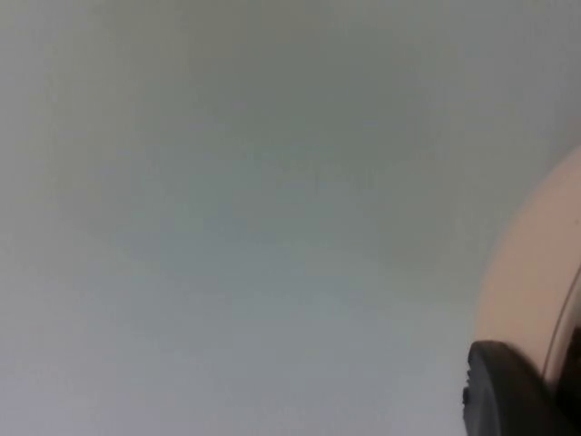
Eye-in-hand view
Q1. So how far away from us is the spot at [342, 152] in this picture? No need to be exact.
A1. 25 centimetres

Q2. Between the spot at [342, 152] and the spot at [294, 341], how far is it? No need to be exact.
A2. 9 centimetres

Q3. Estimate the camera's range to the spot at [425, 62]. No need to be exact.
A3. 24 centimetres

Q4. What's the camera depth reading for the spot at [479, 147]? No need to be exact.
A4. 24 centimetres

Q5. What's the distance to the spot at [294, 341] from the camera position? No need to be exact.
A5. 25 centimetres

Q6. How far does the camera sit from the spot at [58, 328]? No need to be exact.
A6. 26 centimetres

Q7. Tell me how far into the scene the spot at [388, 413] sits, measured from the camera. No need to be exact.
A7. 26 centimetres

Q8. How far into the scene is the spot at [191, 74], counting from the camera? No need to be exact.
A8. 24 centimetres

